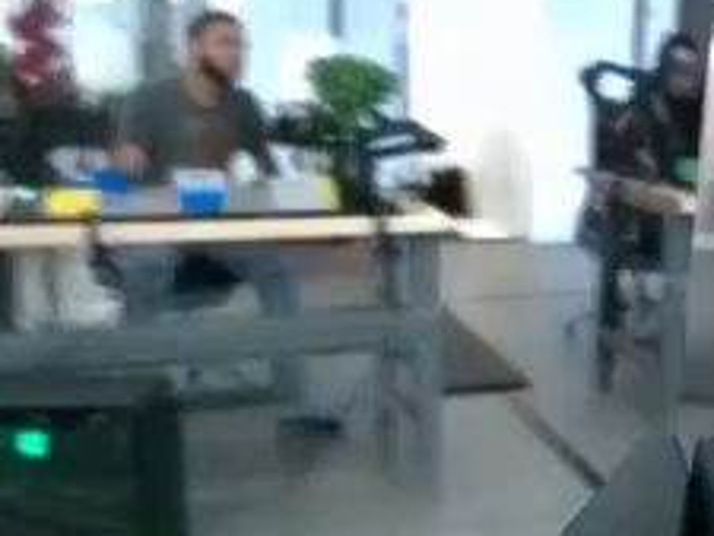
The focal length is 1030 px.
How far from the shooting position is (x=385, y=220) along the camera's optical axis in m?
2.89

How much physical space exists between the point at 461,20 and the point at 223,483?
107.76 inches

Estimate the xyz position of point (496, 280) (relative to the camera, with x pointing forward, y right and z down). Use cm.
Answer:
(557.5, 76.3, 6.9)

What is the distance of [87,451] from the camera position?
102.10 inches

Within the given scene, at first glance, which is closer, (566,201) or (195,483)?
(195,483)

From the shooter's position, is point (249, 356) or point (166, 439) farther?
point (249, 356)

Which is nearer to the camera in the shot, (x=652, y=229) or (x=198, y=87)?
(x=198, y=87)

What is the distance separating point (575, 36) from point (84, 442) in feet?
11.27

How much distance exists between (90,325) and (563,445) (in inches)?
60.88

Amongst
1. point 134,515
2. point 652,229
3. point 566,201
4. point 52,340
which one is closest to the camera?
point 134,515

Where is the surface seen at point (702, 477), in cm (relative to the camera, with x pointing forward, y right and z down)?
(9.1, 3.2, 1.9)

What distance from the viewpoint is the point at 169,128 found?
3337 millimetres

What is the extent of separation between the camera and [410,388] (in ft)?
10.52

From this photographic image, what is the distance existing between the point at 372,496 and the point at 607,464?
0.79 m

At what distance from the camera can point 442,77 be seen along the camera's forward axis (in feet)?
16.77

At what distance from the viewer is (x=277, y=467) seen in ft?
11.20

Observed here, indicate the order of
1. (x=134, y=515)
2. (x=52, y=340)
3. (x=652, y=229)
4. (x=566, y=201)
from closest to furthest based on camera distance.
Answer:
(x=134, y=515)
(x=52, y=340)
(x=652, y=229)
(x=566, y=201)

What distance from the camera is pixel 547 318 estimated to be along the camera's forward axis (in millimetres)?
5051

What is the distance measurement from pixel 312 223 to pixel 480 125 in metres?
2.43

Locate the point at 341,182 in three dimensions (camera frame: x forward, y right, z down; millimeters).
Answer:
(3153, -33, -253)

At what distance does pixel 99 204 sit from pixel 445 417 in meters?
1.47

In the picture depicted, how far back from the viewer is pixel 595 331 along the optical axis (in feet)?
14.09

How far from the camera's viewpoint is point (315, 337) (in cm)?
315.8
